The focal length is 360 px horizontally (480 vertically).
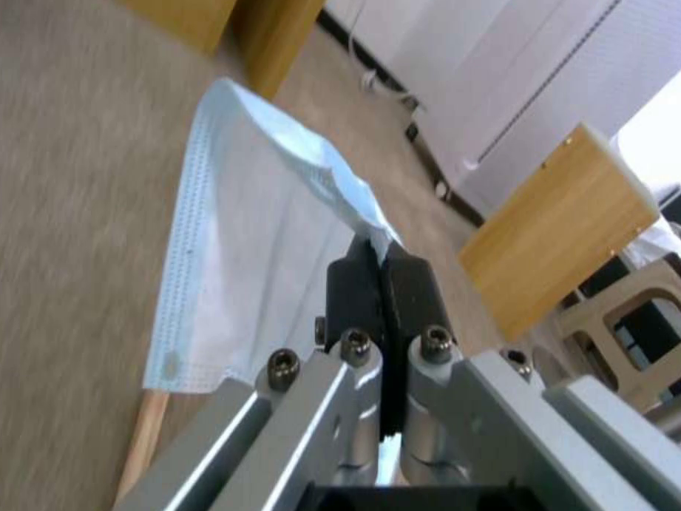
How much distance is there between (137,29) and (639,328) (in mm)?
2045

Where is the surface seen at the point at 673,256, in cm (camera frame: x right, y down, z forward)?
(134.0, 0.5, 143.5)

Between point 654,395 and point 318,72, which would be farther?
point 654,395

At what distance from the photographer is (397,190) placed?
1044mm

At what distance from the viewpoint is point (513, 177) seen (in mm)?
1365

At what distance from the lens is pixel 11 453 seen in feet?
0.730

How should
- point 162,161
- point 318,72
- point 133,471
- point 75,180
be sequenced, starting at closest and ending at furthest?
point 133,471 < point 75,180 < point 162,161 < point 318,72

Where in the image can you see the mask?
(236,282)

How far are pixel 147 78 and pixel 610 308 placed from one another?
5.812ft

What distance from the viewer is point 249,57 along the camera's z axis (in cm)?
67.1

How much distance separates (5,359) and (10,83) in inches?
9.14

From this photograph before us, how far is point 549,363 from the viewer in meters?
1.185

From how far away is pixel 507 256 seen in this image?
998mm

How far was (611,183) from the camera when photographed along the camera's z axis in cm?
86.4

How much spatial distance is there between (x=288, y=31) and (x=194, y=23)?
0.153m

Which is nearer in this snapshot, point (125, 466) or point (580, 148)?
point (125, 466)

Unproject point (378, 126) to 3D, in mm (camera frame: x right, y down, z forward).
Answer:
(132, -344, 1266)

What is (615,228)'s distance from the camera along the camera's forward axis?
2.813 ft
